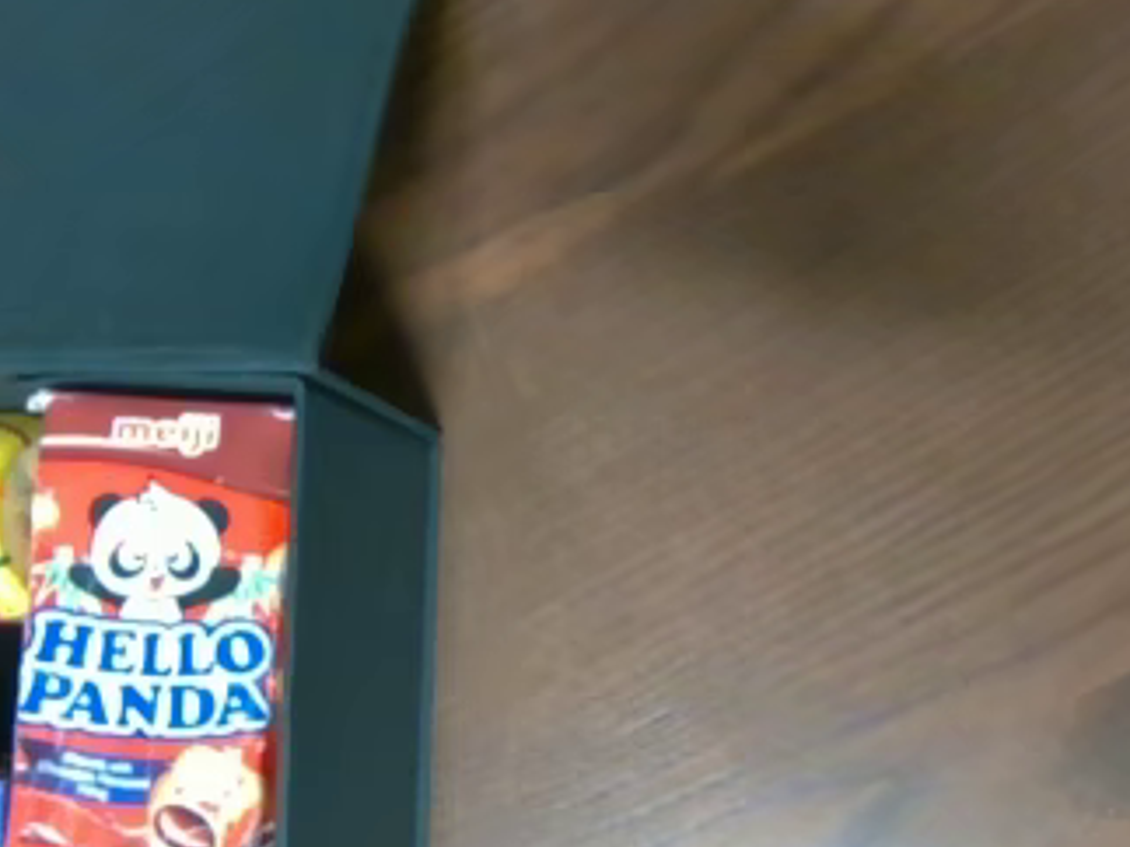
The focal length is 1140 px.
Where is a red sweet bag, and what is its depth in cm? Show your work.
Pixel: (141, 806)
Endpoints: (20, 702), (271, 717)
Span in the image = sqrt((271 - 20)**2 + (717 - 702)**2) = 251 px
Real span ~ 5.9 cm
Depth = focal length * real span / span in the image = 1140 * 5.9 / 251 = 26.8 cm
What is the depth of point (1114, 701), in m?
0.32
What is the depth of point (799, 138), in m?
0.33
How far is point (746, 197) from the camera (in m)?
0.34
